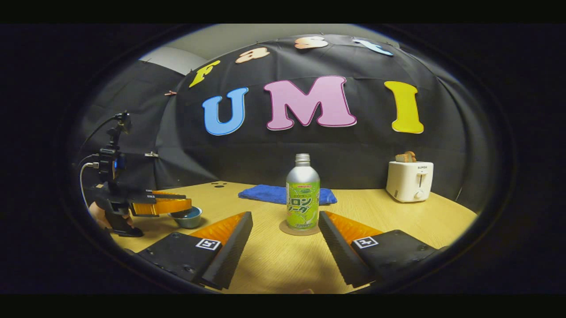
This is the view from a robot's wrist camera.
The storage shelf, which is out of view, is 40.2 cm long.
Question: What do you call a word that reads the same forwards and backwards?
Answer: A palindrome

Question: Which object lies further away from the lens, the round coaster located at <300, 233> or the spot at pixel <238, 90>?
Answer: spot at pixel <238, 90>

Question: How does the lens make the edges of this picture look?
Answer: The edges fade into a dark, rounded border with a fisheye-like curve.

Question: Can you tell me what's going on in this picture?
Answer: A gripper with orange-lined fingers faces a green and silver drink bottle on a table, with a toaster, a blue cloth and another gripper-like device nearby and colorful letters on a black backdrop.

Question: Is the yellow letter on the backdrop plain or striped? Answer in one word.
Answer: Plain

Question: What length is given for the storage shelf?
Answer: 40.2 cm

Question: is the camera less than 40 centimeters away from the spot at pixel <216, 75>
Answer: No

